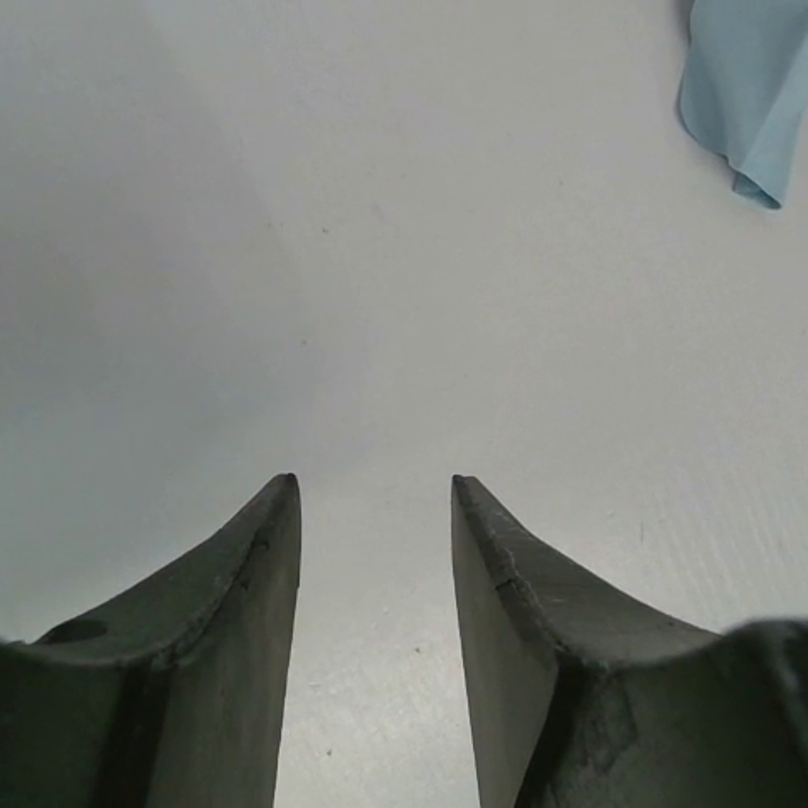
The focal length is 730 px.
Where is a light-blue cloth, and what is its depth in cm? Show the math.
Location: (763, 41)
Edges: (680, 87), (807, 105)
Size in pixels = sqrt((807 - 680)**2 + (105 - 87)**2) = 128 px
Physical size ~ 4.1 cm
Depth = focal length * physical size / size in pixels = 730 * 4.1 / 128 = 23.4 cm
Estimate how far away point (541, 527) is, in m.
0.225
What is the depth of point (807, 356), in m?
0.259
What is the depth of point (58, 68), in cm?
18.8
